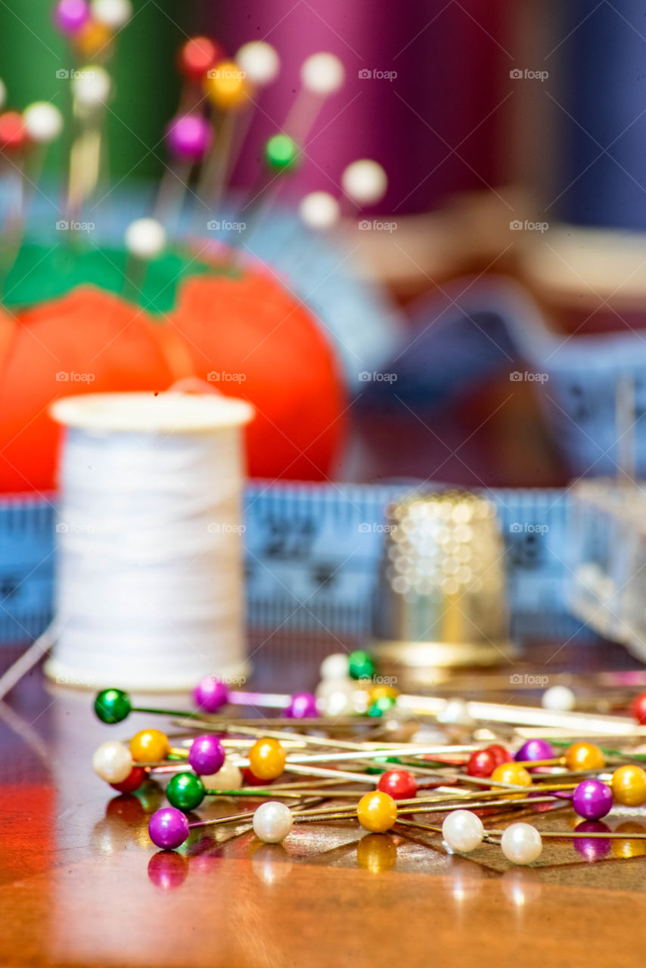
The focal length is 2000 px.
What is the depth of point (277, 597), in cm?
27.5
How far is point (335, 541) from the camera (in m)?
0.278
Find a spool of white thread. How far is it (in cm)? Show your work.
Location: (150, 540)
Edge pixels: (144, 688), (153, 395)
Span in the image = √((153 - 144)² + (688 - 395)²) = 293 px
Real span ≈ 3.5 cm
Distance = focal length · real span / span in the image = 2000 · 3.5 / 293 = 23.9 cm
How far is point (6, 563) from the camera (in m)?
0.260
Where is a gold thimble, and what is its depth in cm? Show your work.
Location: (442, 584)
Edge pixels: (439, 665), (445, 491)
Span in the image = √((445 - 439)² + (665 - 491)²) = 174 px
Real span ≈ 2.2 cm
Distance = focal length · real span / span in the image = 2000 · 2.2 / 174 = 25.3 cm
